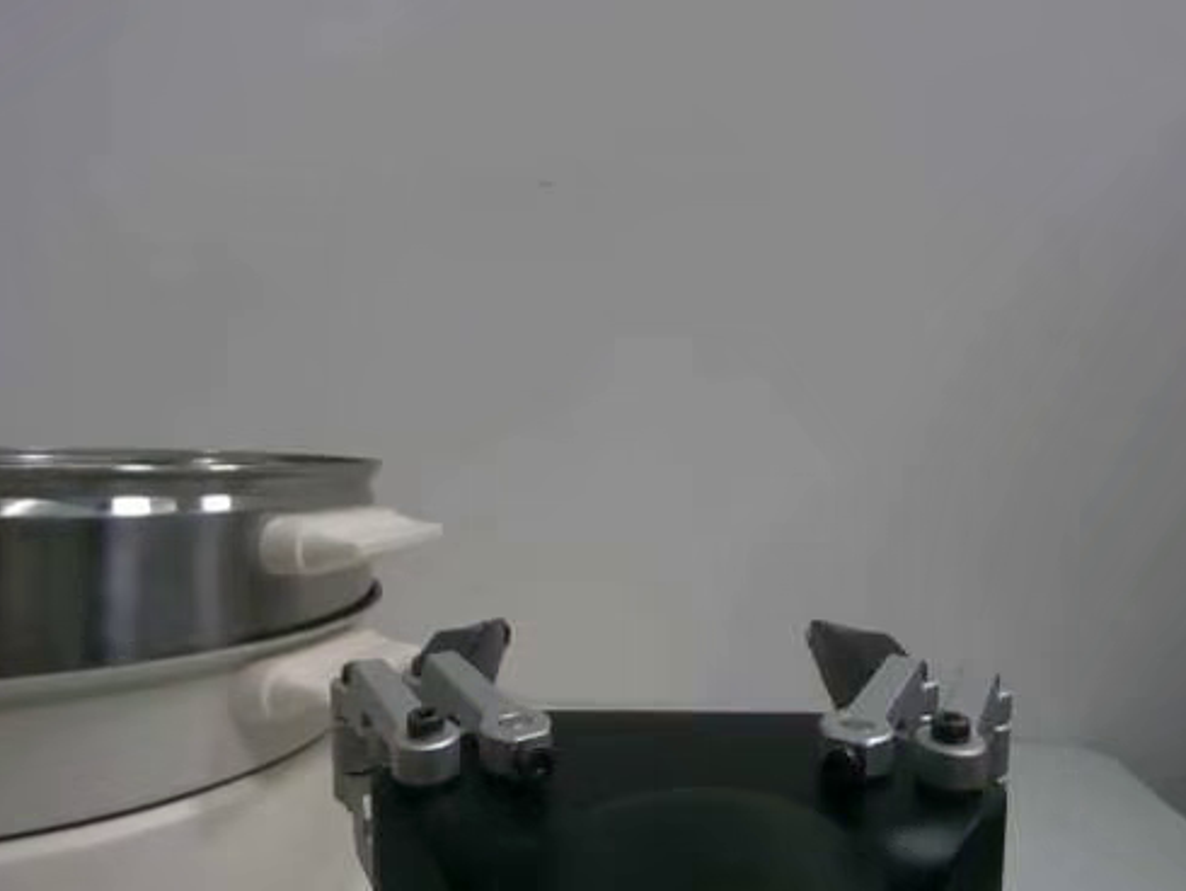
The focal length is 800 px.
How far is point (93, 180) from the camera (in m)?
0.758
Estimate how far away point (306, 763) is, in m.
0.362
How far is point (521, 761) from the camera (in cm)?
14.3
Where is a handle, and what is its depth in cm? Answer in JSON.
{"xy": [320, 543], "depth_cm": 32.6}
